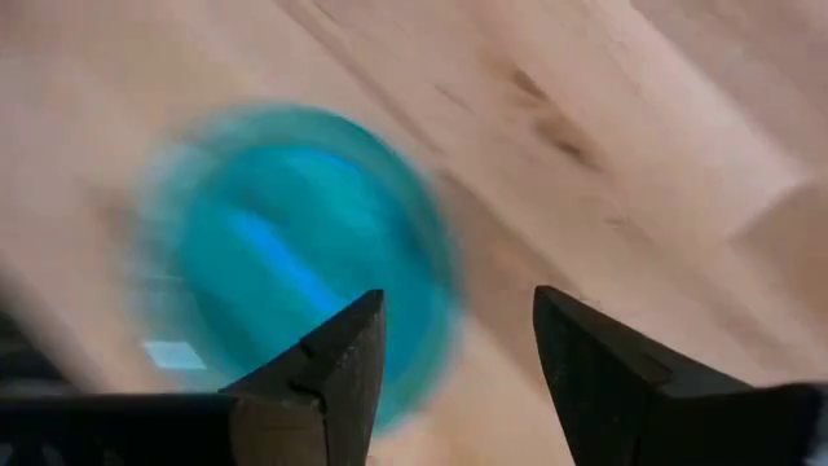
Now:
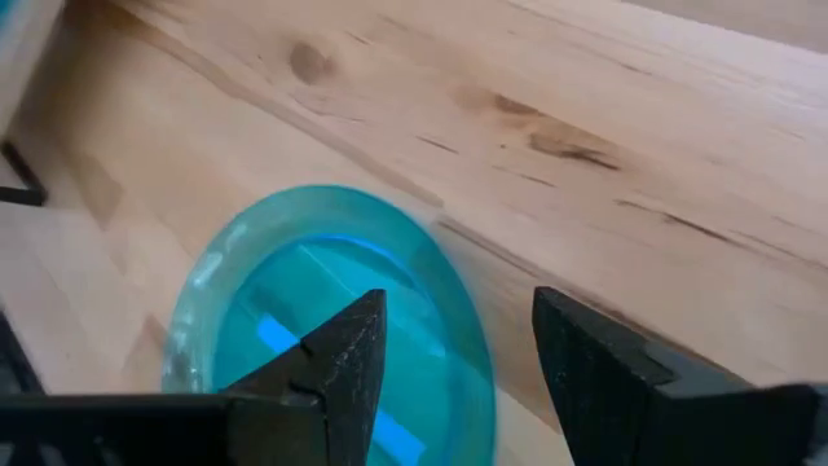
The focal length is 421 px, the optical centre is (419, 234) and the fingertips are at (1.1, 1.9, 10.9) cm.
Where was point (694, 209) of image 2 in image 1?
[641, 217]
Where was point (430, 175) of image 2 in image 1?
[440, 126]
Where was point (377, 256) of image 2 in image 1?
[374, 188]
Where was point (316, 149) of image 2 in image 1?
[324, 60]
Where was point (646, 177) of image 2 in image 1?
[616, 185]
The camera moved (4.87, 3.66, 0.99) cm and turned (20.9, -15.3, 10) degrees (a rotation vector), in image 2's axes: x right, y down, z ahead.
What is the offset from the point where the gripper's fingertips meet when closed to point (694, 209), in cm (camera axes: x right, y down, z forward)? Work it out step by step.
Same point in image 1: (641, 217)
Lens distortion: small
Without the rotation = (641, 217) rotated by (-20.9, 15.3, -10) degrees = (834, 328)
Parallax in x = 834 − 694 = 140 px
Pixels from centre = 834 − 419 = 415 px
Depth = (focal length × move right − pixels from centre × move ahead) ÷ parallax = (421 × 4.87 − 415 × 0.99) ÷ 140 = (2050.27 − 410.85) ÷ 140 = 1639.42 ÷ 140 = 11.7 cm
Right of the camera = (x − centre x) × depth ÷ focal length = (694 − 419) × 11.7 ÷ 421 = 7.6 cm
Down from the camera = (y − centre y) × depth ÷ focal length = (209 − 234) × 11.7 ÷ 421 = -0.7 cm
From the fingertips = (right, down, depth) − fingertips = (7.6, -0.7, 11.7) − (1.1, 1.9, 10.9) = (6.5, -2.6, 0.8) cm
Between the fingers? no
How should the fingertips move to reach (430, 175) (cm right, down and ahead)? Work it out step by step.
Same point in image 1: (440, 126)
Lens distortion: small
Without the rotation = (440, 126) rotated by (-20.9, 15.3, -10) degrees = (549, 269)
Parallax in x = 549 − 430 = 119 px
Pixels from centre = 549 − 419 = 130 px
Depth = (focal length × move right − pixels from centre × move ahead) ÷ parallax = (421 × 4.87 − 130 × 0.99) ÷ 119 = (2050.27 − 128.7) ÷ 119 = 1921.57 ÷ 119 = 16.1 cm
Right of the camera = (x − centre x) × depth ÷ focal length = (430 − 419) × 16.1 ÷ 421 = 0.4 cm
Down from the camera = (y − centre y) × depth ÷ focal length = (175 − 234) × 16.1 ÷ 421 = -2.3 cm
From the fingertips = (right, down, depth) − fingertips = (0.4, -2.3, 16.1) − (1.1, 1.9, 10.9) = (-0.7, -4.2, 5.2) cm
Between the fingers? no
